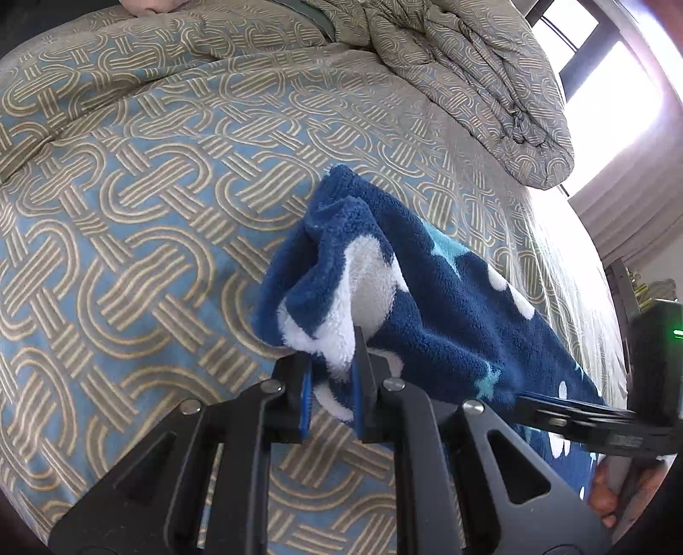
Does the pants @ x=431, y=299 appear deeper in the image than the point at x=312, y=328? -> Yes
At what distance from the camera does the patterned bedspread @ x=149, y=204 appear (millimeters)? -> 150 mm
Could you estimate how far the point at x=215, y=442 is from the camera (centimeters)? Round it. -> 6 cm
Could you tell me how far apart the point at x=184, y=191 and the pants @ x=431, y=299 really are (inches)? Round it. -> 8 in
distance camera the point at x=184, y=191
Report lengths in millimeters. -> 166 mm
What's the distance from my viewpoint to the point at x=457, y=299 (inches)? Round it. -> 6 in
